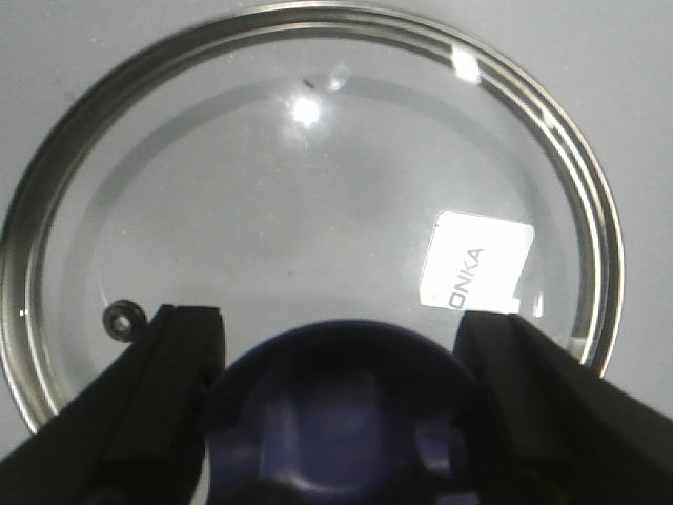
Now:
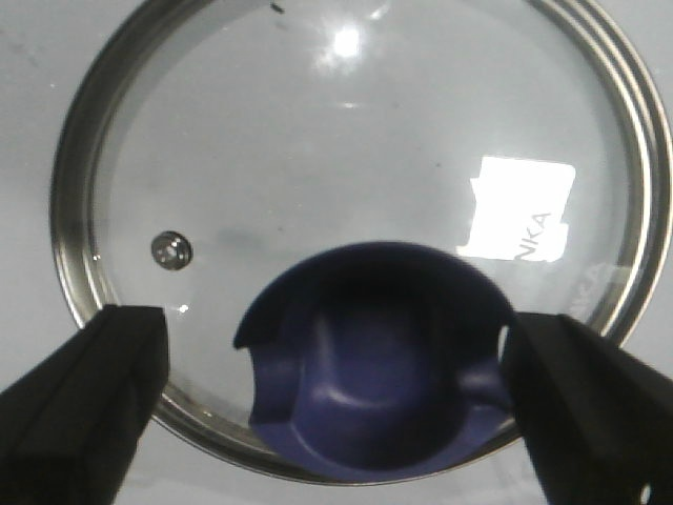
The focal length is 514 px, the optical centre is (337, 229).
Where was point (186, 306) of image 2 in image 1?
hidden
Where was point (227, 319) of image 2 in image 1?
hidden
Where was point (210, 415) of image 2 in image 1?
hidden
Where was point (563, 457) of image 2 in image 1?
on the gripper
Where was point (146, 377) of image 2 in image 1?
on the gripper
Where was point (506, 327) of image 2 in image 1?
on the gripper
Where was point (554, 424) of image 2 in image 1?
on the gripper
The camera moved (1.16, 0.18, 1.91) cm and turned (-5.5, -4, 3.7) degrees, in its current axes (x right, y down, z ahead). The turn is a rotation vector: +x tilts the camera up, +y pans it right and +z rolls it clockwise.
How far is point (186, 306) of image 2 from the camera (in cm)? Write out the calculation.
In image 1: hidden, so can't triangulate
Estimated depth ≈ 16.5 cm
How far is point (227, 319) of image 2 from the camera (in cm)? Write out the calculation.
In image 1: hidden, so can't triangulate
Estimated depth ≈ 16.8 cm
